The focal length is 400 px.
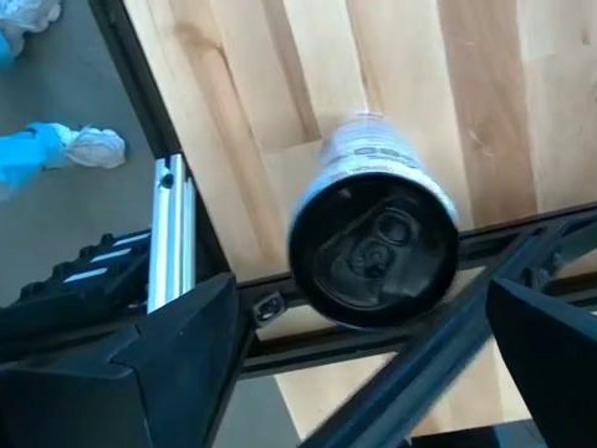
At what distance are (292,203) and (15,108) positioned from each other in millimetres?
1291

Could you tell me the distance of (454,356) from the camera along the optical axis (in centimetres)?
18.6

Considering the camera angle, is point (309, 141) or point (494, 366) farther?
point (494, 366)

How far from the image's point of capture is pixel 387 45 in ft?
0.795

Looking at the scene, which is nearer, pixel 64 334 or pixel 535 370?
pixel 535 370

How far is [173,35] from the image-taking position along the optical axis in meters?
0.259

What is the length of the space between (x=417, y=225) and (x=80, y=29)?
129.2cm

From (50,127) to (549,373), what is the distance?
1341 millimetres

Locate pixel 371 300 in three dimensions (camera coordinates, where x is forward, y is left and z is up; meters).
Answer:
(0.130, -0.024, -0.025)

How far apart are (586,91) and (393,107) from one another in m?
0.119

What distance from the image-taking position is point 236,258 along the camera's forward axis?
12.13 inches

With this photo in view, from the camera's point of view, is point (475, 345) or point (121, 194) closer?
point (475, 345)

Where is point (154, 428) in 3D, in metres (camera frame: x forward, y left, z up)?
(0.068, 0.024, -0.034)

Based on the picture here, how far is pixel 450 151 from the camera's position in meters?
0.258

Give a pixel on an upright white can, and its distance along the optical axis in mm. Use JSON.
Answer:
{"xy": [374, 237], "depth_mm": 123}

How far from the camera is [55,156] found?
3.669 feet

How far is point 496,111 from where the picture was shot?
0.245m

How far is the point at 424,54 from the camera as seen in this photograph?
0.241 metres
